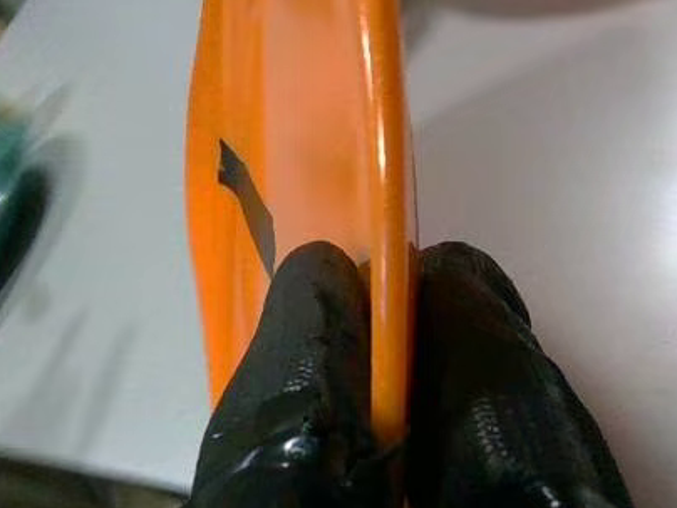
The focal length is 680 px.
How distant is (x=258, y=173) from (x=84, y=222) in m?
0.31

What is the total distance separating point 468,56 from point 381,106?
0.22 meters

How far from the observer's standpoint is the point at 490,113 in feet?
0.80

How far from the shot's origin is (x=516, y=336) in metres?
0.07

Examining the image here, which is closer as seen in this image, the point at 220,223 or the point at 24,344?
the point at 220,223

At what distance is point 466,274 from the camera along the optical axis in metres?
0.08

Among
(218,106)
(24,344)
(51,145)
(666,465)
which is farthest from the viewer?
(51,145)

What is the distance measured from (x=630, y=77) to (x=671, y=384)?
10.0 centimetres

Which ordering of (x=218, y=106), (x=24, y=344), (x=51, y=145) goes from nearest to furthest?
(x=218, y=106) < (x=24, y=344) < (x=51, y=145)

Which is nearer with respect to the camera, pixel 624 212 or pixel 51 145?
pixel 624 212

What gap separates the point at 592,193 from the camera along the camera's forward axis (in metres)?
0.20

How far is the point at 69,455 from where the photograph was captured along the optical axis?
0.32 m

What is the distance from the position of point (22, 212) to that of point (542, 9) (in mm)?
447

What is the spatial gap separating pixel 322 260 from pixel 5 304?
45.0cm

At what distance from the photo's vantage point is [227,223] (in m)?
0.22

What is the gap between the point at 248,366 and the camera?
0.227ft

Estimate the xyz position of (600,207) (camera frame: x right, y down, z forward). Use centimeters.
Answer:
(7.5, -1.3, 19.6)

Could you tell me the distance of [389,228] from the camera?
0.214ft

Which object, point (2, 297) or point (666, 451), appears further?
point (2, 297)

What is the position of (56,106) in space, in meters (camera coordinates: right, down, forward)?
(-0.277, -0.144, 0.655)

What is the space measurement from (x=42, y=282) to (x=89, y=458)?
7.13 inches

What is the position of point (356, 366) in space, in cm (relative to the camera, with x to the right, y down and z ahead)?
(0.2, 1.1, 6.6)

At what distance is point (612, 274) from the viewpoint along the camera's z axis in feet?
0.60
